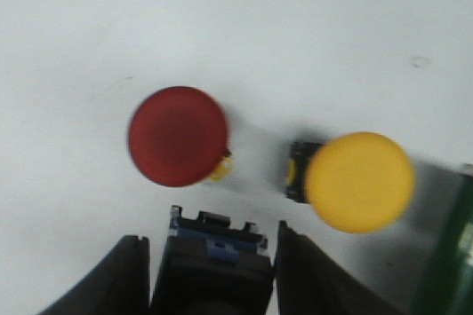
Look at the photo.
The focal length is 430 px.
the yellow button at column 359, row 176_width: 0.038 meters
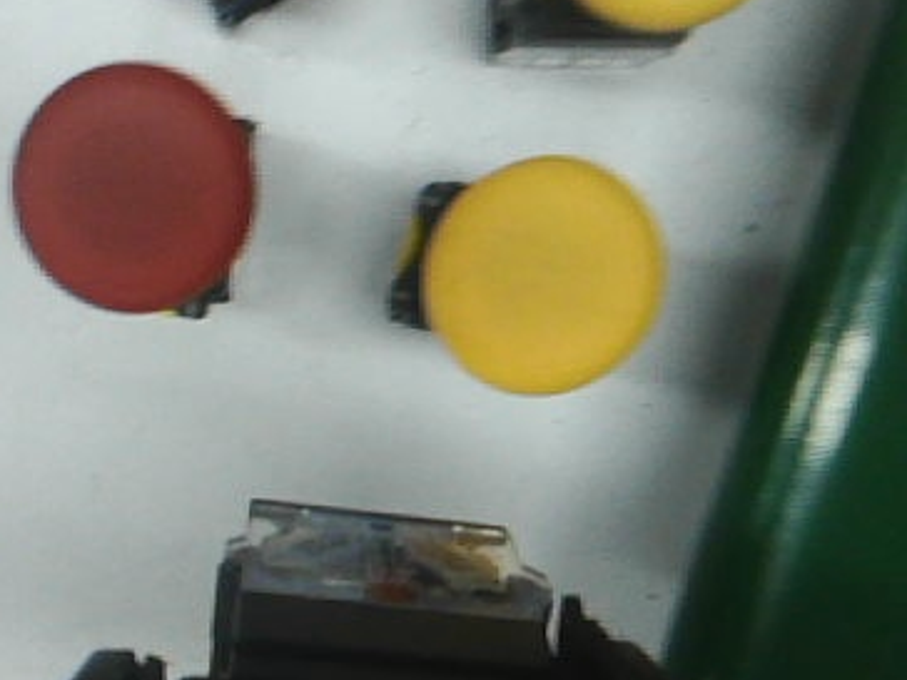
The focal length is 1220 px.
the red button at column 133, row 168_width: 0.037 meters
